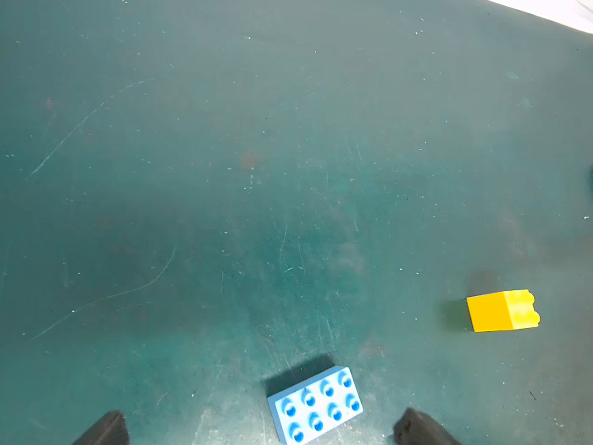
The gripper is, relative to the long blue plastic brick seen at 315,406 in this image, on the left.
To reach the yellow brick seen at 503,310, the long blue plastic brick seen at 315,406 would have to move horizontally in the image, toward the right.
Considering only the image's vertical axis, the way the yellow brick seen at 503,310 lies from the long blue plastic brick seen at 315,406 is up.
